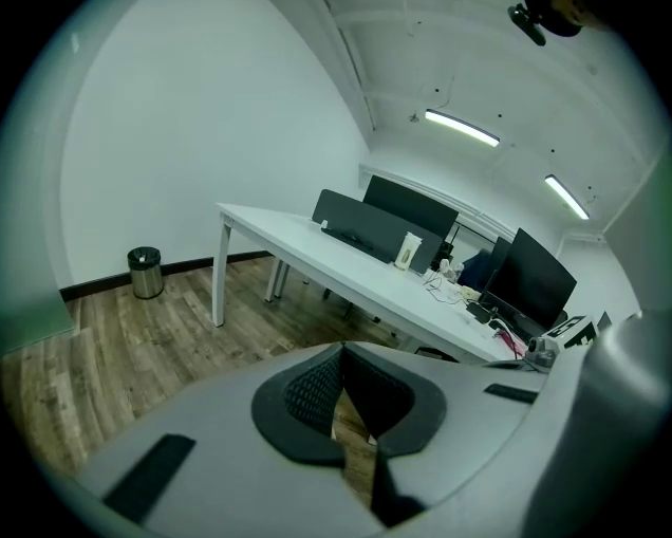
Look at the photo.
[request] Need depth of the spot at pixel (275, 278) from the camera.
[reply] roughly 4.1 ft
[request] What's the distance to the spot at pixel (398, 304) from the camera position?
[reply] roughly 1.3 ft
[request] Assess if the spot at pixel (238, 155) is at a larger distance from the camera than the spot at pixel (225, 355). Yes or no?
[reply] yes
[request] Give me the depth of the spot at pixel (346, 334).
[reply] roughly 4.4 ft
[request] So how far is the spot at pixel (398, 304) from the spot at pixel (346, 334)?
[reply] roughly 3.5 ft
[request] what is distance of the spot at pixel (482, 246) to the camera
[reply] roughly 9.6 ft
[request] Distance between the spot at pixel (482, 246) and the spot at pixel (225, 355) please
[reply] roughly 15.4 ft
